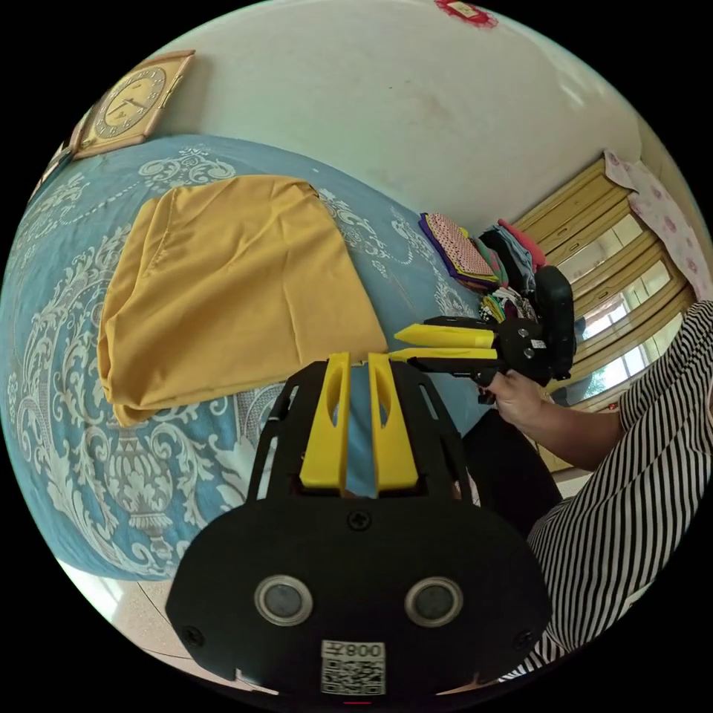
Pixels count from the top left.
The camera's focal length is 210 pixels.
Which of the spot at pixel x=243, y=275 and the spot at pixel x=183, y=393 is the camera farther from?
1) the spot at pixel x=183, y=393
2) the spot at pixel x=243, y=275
2
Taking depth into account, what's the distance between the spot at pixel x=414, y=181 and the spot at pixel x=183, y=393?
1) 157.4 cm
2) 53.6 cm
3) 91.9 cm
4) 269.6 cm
1
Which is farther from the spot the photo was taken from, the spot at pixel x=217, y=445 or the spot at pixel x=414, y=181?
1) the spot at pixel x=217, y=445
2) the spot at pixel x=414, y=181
2
